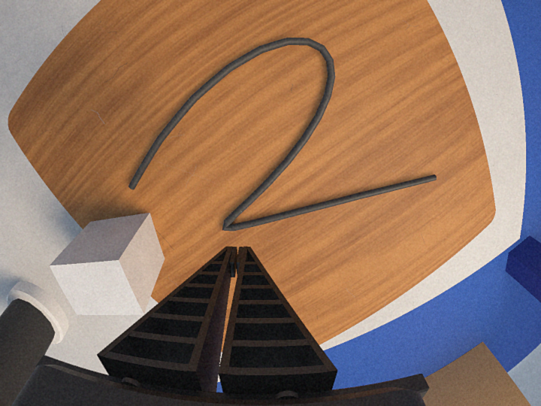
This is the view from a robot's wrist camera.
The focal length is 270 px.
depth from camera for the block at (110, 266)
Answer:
144mm.
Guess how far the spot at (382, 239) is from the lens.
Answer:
241mm.
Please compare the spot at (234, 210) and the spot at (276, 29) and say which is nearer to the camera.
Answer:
The spot at (276, 29).
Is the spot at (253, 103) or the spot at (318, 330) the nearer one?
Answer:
The spot at (253, 103).
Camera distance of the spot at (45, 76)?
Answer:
151mm.
